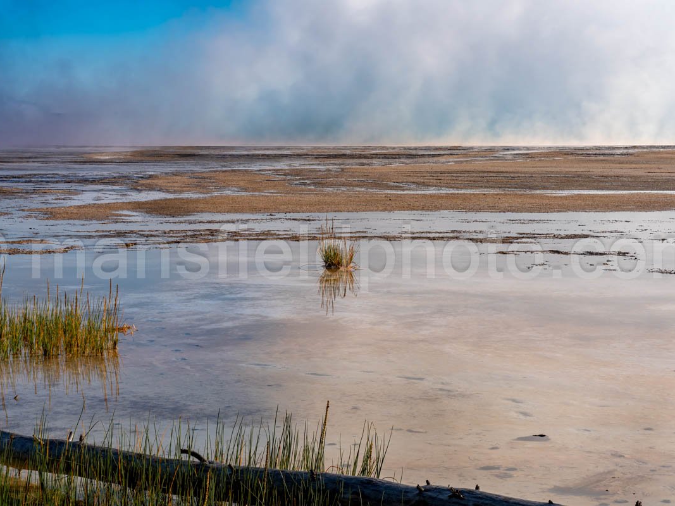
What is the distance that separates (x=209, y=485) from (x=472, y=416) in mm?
2463

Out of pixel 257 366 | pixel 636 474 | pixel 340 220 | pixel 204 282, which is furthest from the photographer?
pixel 340 220

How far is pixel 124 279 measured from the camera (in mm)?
11813

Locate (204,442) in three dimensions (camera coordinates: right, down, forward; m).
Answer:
(-0.89, 1.27, 5.39)

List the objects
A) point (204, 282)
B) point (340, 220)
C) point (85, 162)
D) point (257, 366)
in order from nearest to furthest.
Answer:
point (257, 366) → point (204, 282) → point (340, 220) → point (85, 162)

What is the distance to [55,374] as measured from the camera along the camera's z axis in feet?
22.9

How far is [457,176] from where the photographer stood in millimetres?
41078

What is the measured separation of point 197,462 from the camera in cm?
447

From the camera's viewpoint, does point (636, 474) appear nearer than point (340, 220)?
Yes

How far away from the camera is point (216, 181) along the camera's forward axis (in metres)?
37.9

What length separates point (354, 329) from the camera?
8.67 m

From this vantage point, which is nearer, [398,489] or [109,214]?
[398,489]

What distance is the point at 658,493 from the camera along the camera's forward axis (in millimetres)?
4706

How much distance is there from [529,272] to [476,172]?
32.3 meters

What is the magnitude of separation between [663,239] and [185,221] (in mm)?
11298

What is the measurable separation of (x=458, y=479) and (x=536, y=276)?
24.6 ft

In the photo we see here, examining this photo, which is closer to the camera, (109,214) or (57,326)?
(57,326)

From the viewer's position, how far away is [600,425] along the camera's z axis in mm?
5733

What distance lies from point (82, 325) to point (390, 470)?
413 cm

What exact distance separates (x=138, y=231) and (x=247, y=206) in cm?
664

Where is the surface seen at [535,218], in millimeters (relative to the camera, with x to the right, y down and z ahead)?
(5130, -894, 20883)

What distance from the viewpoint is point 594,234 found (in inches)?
671

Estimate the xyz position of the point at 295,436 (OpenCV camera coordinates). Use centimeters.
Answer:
(-26, 116, 507)
